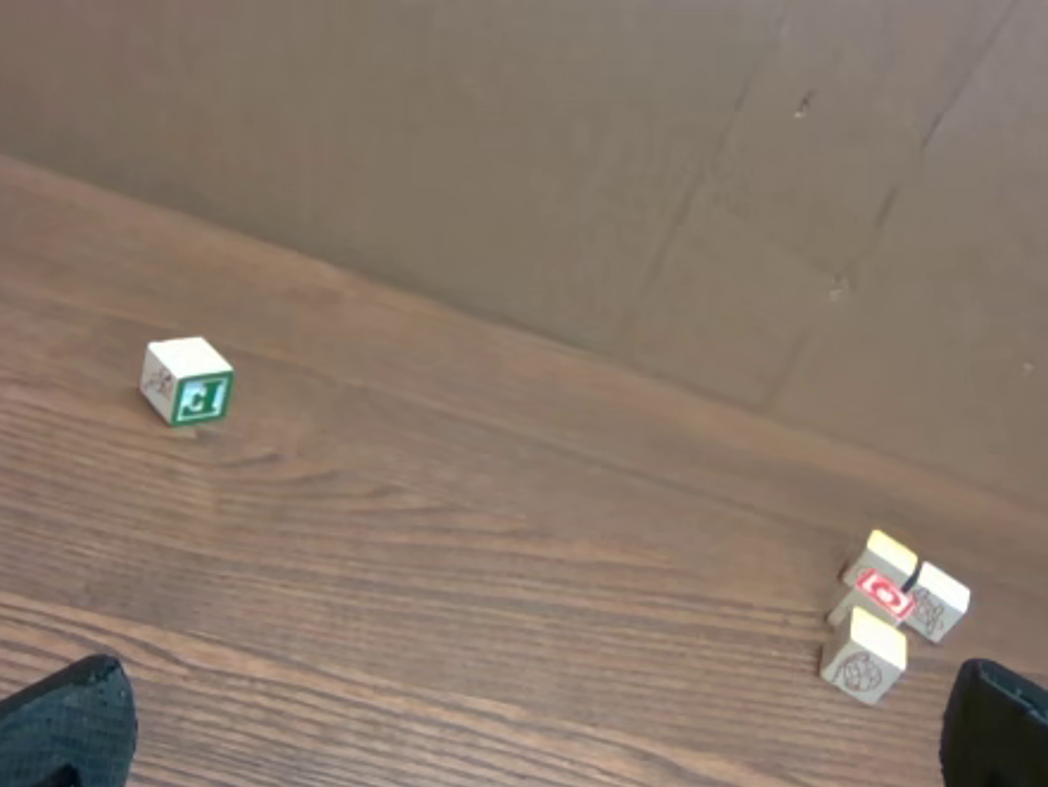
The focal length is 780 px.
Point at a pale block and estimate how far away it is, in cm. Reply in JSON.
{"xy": [866, 647], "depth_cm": 37.7}
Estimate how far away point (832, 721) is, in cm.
36.9
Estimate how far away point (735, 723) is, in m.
0.345
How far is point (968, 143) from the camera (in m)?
0.562
